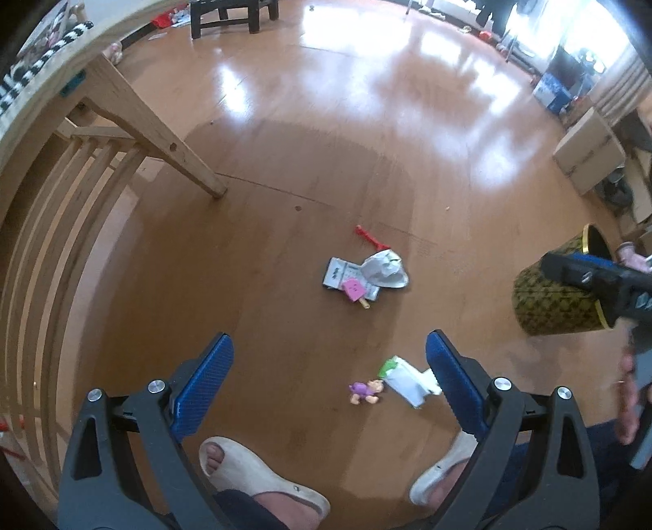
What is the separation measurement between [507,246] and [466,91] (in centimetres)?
81.4

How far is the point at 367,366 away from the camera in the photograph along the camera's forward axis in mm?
425

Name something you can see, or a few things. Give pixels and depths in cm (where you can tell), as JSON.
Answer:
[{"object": "white-and-green wrapper", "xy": [405, 381], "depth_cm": 39.7}, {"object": "red strip", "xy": [371, 239], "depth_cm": 50.2}, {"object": "black-and-gold patterned bin", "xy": [558, 289]}, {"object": "crumpled white paper", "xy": [385, 268], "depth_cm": 42.6}, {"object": "flat printed wrapper", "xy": [340, 277], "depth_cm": 45.8}]

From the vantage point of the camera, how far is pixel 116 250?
0.43 metres

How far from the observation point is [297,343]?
42.6cm

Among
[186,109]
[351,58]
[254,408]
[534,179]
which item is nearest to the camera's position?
[254,408]

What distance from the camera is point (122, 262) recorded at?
1.402ft

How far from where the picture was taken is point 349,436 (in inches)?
14.85

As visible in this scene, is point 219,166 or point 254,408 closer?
point 254,408

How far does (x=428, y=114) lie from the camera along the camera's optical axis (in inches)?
27.08

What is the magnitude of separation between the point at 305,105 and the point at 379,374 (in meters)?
0.71

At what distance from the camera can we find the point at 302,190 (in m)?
0.53

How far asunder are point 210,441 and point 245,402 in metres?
0.11

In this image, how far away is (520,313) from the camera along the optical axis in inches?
18.51

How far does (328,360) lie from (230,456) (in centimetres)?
25.6

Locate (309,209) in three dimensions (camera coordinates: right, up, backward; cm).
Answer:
(-3.9, 11.3, -51.3)

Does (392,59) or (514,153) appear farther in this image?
(392,59)

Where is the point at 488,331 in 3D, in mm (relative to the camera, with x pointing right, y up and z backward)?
(366, -154, -470)
